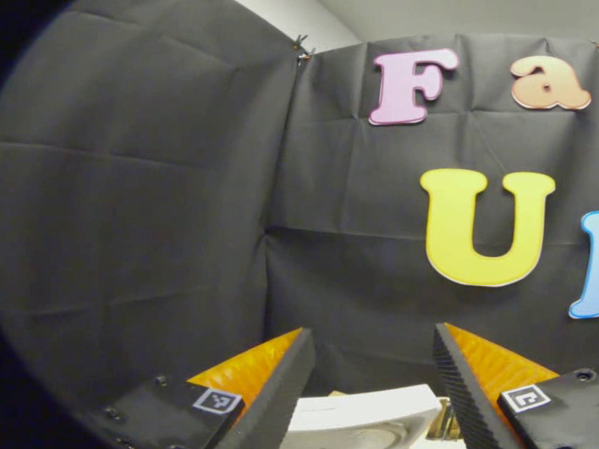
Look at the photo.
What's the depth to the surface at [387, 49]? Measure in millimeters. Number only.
781
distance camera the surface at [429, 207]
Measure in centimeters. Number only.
62.5
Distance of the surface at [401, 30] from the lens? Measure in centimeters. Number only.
187.7
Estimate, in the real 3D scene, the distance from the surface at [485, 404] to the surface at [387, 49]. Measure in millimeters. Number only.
1125
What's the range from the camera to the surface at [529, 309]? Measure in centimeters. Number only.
44.3
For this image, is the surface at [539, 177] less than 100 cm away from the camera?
yes
